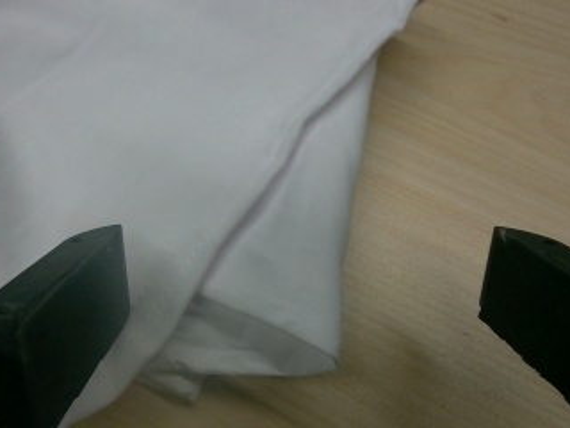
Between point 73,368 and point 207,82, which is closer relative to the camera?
point 73,368

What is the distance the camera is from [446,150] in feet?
0.479

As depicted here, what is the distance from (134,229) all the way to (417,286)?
86 mm

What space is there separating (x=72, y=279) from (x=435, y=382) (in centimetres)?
9.9

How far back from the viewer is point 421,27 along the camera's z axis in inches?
6.96

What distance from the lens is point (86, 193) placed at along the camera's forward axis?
0.099 metres

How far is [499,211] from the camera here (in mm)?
136

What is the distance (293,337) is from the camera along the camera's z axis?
8.7 cm

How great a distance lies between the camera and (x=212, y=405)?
0.104m

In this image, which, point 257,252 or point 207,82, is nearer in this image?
point 257,252

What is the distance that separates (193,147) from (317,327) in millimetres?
57

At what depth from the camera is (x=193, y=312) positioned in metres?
0.089

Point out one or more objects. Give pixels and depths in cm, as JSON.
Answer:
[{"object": "cloth", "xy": [114, 134], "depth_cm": 10.6}]

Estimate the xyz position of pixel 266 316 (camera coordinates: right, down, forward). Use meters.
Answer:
(-0.004, 0.023, 0.088)

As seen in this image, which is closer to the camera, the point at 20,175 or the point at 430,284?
the point at 20,175

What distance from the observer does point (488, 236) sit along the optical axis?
13.2cm

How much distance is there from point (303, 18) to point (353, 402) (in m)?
0.132

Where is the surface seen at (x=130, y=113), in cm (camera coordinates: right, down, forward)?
(-4.5, -2.9, 11.1)
